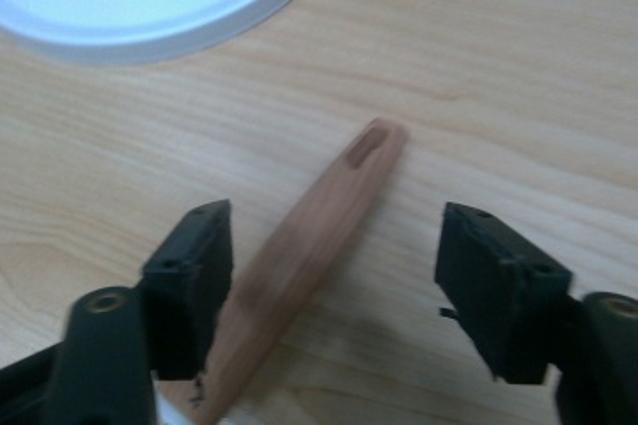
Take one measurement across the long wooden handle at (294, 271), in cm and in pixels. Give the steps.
Actual size ≈ 2.4 cm
Edges: (262, 247), (316, 287)
Apparent size = √((316 - 262)² + (287 - 247)²) = 67 px
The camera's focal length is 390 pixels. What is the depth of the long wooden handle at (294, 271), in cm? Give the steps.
Distance = focal length · actual size / apparent size = 390 · 2.4 / 67 = 14.0 cm
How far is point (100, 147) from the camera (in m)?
0.16
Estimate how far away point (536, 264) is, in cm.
6.8
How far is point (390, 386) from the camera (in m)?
0.12
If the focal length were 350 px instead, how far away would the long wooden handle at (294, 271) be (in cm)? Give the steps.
Distance = focal length · actual size / apparent size = 350 · 2.4 / 67 = 12.5 cm
